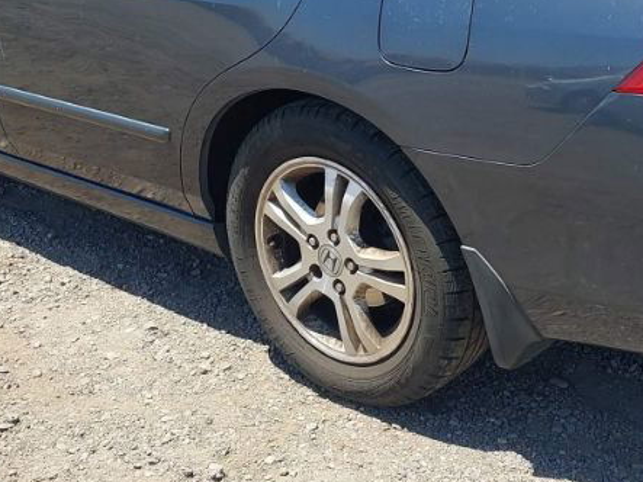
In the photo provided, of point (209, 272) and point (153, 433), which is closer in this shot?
point (153, 433)

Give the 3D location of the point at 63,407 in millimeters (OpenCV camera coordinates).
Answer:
(-637, 407, 3219)

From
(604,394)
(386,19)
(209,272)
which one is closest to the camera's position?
(386,19)

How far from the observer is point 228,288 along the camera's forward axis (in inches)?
148

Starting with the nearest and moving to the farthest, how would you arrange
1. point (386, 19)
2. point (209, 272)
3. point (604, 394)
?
point (386, 19)
point (604, 394)
point (209, 272)

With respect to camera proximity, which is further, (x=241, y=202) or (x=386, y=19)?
(x=241, y=202)

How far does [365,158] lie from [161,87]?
676mm

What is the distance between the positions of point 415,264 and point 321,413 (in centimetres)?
55

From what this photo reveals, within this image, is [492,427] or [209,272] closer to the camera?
[492,427]

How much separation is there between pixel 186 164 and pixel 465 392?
2.93 ft

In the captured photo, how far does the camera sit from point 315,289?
3.03 meters

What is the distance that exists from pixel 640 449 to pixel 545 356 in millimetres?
429

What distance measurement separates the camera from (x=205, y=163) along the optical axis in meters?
3.15

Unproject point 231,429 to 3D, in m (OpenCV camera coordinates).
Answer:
(-0.21, 0.44, 3.06)

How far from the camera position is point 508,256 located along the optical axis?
2.53 m

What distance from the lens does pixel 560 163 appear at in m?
2.35

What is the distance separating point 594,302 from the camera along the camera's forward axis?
2466 millimetres

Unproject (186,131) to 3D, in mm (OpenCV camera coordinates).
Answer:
(-332, -271, 3117)

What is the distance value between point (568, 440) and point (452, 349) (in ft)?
1.17

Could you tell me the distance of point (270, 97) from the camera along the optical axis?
2.93 m

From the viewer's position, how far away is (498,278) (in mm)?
2579

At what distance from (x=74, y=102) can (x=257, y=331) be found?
2.61 ft

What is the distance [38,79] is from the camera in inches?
138
